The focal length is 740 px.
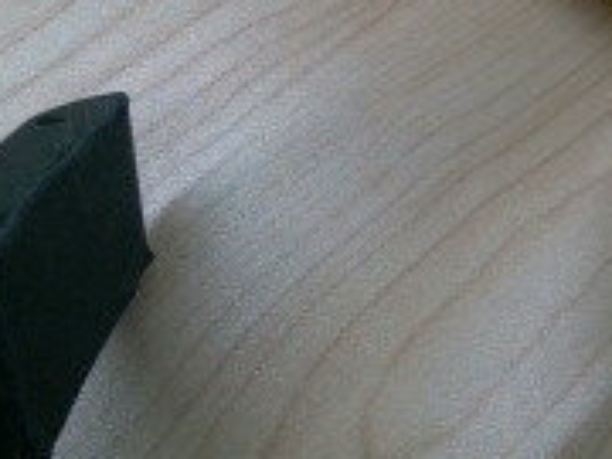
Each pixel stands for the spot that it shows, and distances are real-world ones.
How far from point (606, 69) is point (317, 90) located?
0.053 metres

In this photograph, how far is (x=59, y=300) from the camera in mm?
82

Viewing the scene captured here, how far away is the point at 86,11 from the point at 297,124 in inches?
1.72

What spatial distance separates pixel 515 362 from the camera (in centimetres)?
11.4

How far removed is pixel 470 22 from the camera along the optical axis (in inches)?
5.18

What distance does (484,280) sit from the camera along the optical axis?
4.64 inches

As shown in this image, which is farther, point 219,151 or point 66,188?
point 219,151

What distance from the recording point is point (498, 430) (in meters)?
0.111

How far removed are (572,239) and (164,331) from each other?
6.7 cm

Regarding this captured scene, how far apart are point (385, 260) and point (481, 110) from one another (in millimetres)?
32

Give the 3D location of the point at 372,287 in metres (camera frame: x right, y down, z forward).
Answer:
(0.011, 0.009, 0.119)

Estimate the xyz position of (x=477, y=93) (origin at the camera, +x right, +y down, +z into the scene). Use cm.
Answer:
(3.1, -2.4, 12.7)

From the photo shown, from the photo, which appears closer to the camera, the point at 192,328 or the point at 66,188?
the point at 66,188

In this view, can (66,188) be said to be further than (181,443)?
No

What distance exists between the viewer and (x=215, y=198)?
124 mm

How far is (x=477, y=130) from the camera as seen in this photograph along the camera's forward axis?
12.6cm

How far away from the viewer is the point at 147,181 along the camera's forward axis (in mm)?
125

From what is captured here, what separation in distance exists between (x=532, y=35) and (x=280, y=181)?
5.4cm

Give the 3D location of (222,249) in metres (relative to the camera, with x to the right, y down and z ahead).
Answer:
(-0.013, 0.003, 0.122)

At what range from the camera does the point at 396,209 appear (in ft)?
0.400

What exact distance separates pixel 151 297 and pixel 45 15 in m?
0.055
